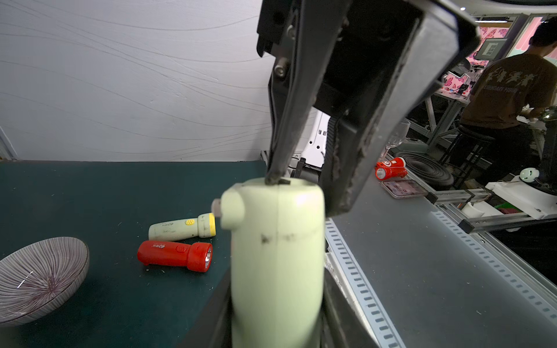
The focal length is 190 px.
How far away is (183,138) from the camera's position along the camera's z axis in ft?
2.102

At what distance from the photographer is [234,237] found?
7.3cm

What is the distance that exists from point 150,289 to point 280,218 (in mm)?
370

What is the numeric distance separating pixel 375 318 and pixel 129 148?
0.758m

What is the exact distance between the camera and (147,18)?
463 millimetres

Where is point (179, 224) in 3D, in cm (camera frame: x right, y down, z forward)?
(-18.9, 10.3, 38.3)

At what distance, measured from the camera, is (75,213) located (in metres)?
0.413

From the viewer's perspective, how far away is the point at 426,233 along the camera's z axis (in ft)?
1.690

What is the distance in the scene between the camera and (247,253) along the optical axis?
0.227 ft

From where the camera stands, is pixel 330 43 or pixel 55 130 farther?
pixel 55 130

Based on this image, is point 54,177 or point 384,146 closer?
point 384,146

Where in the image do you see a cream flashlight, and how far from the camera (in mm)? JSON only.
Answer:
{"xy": [180, 229], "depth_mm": 377}

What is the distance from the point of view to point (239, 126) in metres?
0.659

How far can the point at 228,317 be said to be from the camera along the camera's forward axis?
0.251ft

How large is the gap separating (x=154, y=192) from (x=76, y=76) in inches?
13.43

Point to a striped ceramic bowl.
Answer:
(39,279)

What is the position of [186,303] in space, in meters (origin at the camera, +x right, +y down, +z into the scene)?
(-0.142, 0.204, 0.312)

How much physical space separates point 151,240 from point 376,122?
406 mm

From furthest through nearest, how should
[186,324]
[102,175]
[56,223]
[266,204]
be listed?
[102,175], [56,223], [186,324], [266,204]
